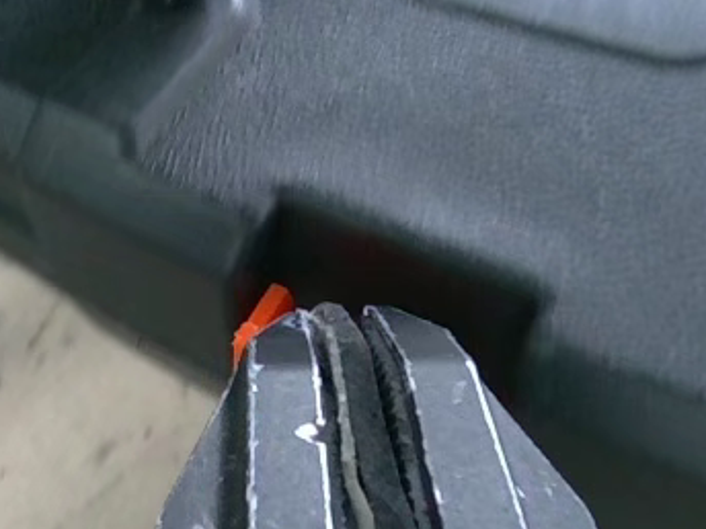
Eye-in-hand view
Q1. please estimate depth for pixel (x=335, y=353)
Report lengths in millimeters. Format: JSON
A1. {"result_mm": 81}

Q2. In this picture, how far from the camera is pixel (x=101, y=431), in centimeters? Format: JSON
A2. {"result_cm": 14.8}

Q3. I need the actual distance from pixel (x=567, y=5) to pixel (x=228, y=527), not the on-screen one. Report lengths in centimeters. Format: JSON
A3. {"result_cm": 9.3}

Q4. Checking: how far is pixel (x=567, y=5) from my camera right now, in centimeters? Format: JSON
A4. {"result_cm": 12.0}

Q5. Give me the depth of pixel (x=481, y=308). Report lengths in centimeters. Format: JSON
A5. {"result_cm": 9.6}

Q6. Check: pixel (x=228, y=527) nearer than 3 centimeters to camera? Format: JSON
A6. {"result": false}

